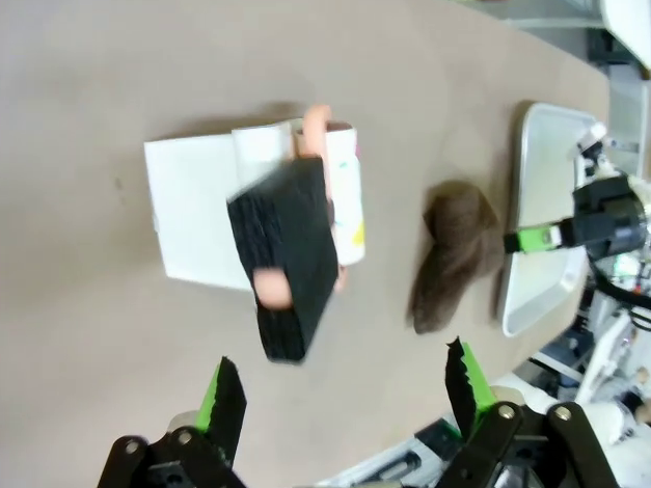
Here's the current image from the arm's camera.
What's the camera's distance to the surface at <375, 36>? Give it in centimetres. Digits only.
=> 30.6
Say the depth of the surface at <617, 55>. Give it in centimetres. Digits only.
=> 239.2
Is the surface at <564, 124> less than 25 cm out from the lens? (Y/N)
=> N
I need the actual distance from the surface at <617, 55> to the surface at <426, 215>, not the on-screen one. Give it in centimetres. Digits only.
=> 370.1
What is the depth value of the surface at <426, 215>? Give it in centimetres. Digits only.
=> 40.0
